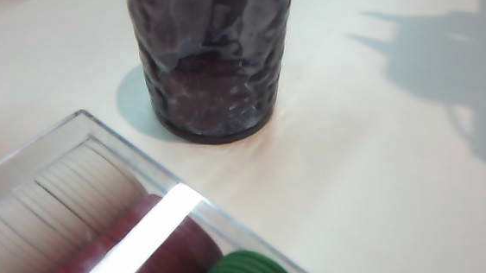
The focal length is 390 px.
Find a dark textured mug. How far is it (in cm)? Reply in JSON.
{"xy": [209, 55], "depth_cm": 16.8}
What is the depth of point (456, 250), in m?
0.176
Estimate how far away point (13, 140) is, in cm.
20.9
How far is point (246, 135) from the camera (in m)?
0.212
